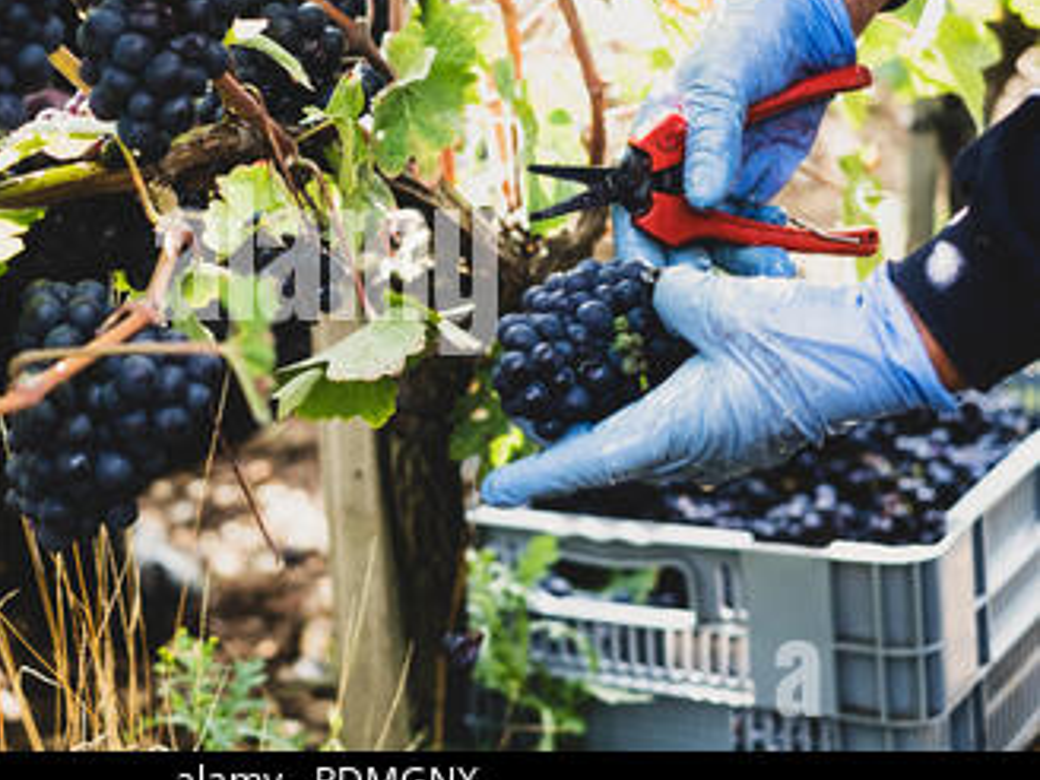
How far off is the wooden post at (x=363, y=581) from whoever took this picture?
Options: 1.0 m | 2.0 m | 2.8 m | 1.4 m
1.4 m
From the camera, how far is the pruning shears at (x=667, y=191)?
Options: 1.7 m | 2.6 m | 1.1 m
1.1 m
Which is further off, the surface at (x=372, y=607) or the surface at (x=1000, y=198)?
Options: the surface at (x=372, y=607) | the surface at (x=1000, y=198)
the surface at (x=372, y=607)
